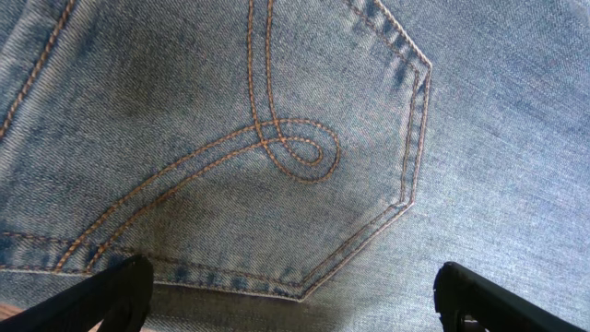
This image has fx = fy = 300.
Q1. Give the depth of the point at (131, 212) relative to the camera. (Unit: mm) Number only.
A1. 104

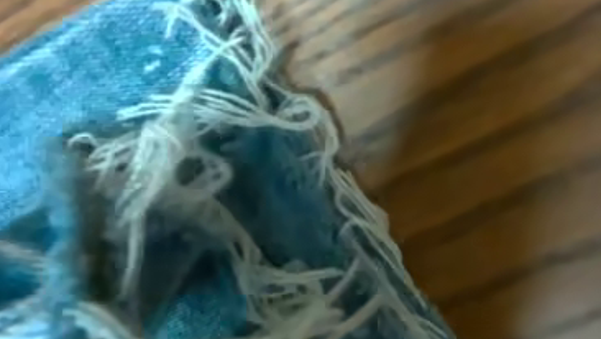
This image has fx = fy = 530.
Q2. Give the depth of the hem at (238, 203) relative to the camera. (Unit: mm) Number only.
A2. 90

